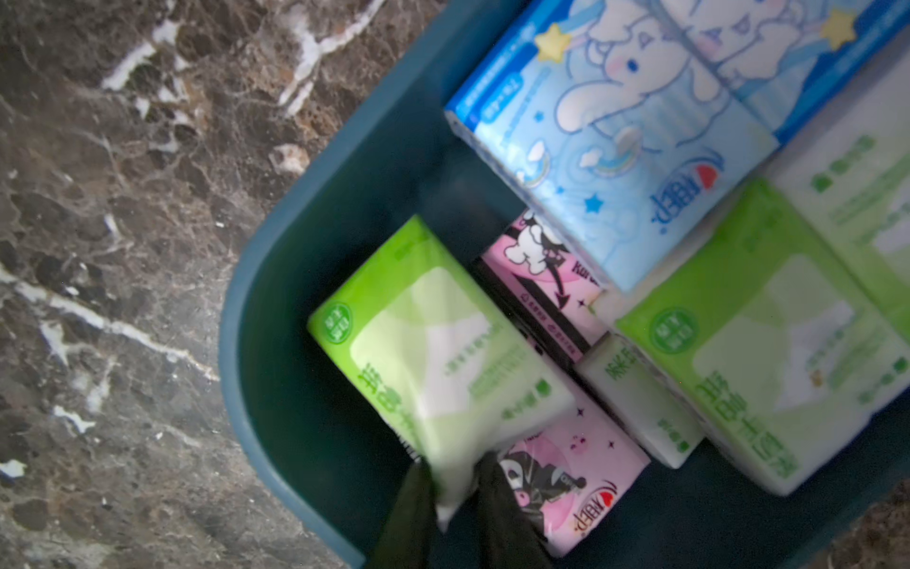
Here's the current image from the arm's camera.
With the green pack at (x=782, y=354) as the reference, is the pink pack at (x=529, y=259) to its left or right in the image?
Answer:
Left.
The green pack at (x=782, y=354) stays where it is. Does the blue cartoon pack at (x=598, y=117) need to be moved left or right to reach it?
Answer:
Right.
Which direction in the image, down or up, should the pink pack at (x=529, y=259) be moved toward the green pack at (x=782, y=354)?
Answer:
Down.
